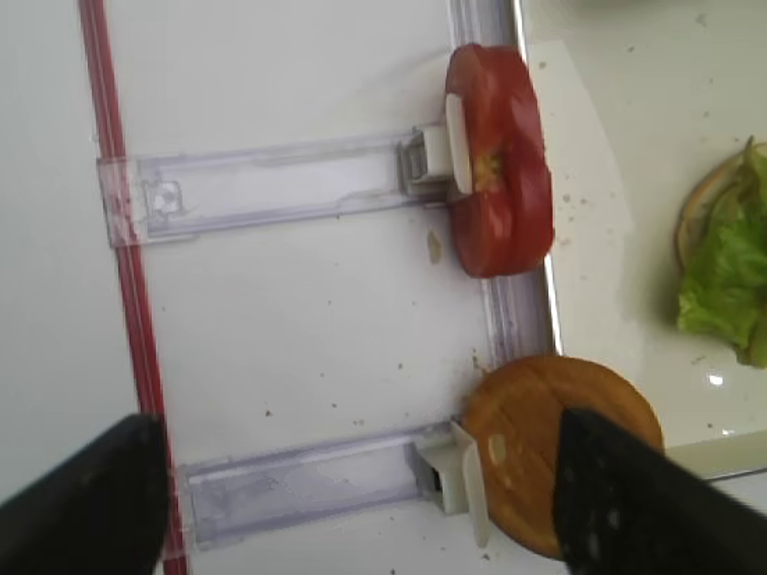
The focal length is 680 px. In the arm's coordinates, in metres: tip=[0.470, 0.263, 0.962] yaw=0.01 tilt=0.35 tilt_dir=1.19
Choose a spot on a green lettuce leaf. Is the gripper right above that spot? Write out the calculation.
Green lettuce leaf: pixel (746, 272)
Going straight down, the gripper lands at: (298, 338)
Offset right in the picture ≈ 0.190 m
Offset up in the picture ≈ 0.030 m
Picture right, in the arm's axes = (cos(yaw), sin(yaw)) = (cos(0.01), sin(0.01)) = (1.000, 0.010)
Picture up, in the arm's axes = (-sin(yaw), cos(yaw)) = (-0.010, 1.000)
Move = offset right × picture right + offset up × picture up = 0.190 × (1.000, 0.010) + 0.030 × (-0.010, 1.000) = (0.190, 0.032) m
Goal = tip + move = (0.470, 0.263) + (0.190, 0.032) = (0.660, 0.295) m
Distance to move = √(0.190² + 0.032²) = 0.193 m
Lined up (within 0.02 m)? 0.193 ≥ 0.02, so no
